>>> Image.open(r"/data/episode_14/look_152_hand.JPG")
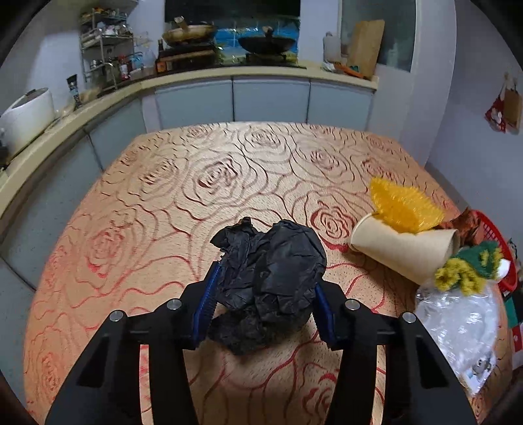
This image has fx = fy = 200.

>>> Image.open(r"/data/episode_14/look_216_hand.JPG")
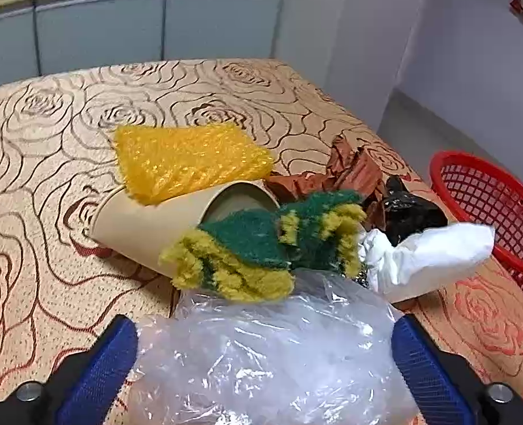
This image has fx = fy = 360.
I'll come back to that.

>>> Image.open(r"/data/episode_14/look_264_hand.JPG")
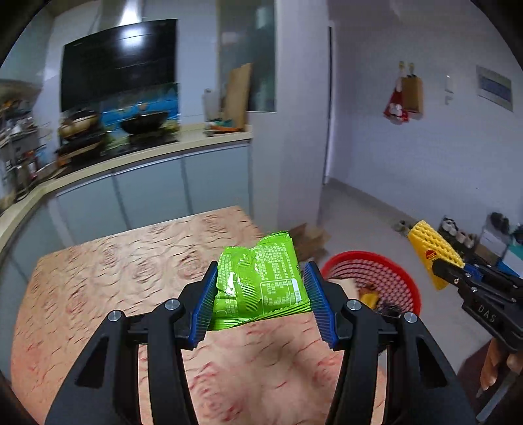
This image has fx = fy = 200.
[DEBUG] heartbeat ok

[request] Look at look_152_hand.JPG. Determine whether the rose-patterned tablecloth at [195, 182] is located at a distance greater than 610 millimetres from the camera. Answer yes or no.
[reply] no
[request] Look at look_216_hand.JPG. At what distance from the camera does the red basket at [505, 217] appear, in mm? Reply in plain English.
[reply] It's 400 millimetres away.
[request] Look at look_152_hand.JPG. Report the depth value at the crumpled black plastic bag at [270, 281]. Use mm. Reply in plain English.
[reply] Somewhere near 88 millimetres.
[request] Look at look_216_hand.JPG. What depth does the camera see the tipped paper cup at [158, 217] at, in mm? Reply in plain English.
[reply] Around 146 millimetres.
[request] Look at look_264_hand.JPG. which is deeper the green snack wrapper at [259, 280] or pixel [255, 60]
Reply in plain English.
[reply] Pixel [255, 60] sits farther back.
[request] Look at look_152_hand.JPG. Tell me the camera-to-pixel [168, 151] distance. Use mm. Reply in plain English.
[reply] 323 millimetres, roughly.
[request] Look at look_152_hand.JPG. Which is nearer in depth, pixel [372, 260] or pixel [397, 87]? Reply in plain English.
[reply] Should be pixel [372, 260].
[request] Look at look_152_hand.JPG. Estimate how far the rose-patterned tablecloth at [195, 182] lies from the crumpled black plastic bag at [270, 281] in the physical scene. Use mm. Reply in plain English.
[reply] ~206 millimetres
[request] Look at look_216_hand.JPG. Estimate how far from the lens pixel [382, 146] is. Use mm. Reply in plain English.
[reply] It's about 352 millimetres away.
